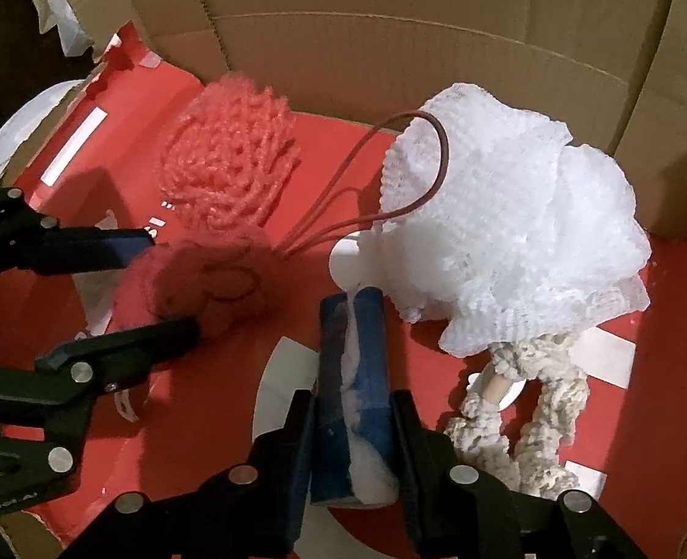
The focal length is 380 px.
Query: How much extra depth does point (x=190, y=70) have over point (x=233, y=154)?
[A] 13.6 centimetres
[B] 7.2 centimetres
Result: [B] 7.2 centimetres
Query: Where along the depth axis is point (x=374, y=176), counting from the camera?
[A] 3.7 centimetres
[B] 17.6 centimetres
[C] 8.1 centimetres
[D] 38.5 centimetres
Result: [B] 17.6 centimetres
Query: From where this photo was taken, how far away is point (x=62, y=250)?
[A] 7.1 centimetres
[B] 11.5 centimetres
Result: [B] 11.5 centimetres
